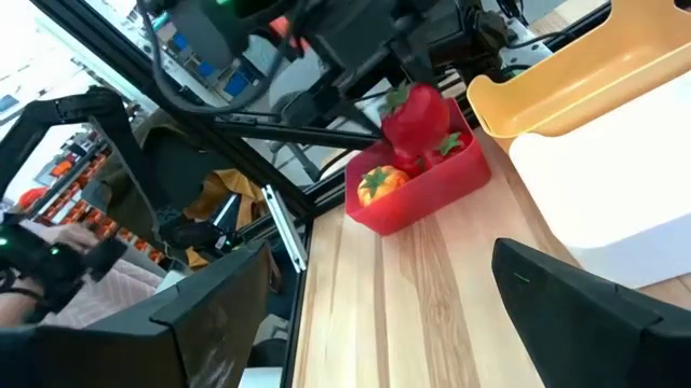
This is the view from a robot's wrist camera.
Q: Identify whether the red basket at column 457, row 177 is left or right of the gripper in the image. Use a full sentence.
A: From the hand's current position, the red basket is to the right.
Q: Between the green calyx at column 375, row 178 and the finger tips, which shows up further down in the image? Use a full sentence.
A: The finger tips are further down in the image.
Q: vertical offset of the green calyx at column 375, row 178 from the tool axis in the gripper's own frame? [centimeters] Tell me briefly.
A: The gripper should go 8.7 cm down.
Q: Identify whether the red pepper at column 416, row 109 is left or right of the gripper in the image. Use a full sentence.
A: From the hand's current position, the red pepper at column 416, row 109 is to the right.
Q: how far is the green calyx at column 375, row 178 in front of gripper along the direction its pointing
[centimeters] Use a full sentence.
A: In the gripper's forward direction, the gap from the tips to the green calyx at column 375, row 178 measures 35.4 cm.
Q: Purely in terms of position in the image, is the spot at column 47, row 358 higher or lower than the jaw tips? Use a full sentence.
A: In the image, the spot at column 47, row 358 appears lower than the jaw tips.
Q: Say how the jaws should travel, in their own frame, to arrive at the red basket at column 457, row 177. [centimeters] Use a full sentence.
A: The gripper should go 11.6 cm right, 6.9 cm down and 30.2 cm forward.
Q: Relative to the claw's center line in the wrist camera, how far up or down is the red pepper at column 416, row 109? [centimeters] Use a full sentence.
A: The up/down move of the end effector in its own frame that lines it up with the red pepper at column 416, row 109 is 1.7 cm up.
